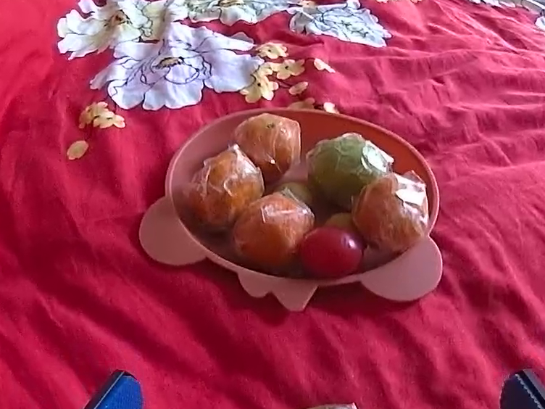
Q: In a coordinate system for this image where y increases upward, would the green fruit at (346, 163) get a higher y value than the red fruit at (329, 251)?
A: Yes
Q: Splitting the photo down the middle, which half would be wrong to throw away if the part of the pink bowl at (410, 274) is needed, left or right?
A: Right
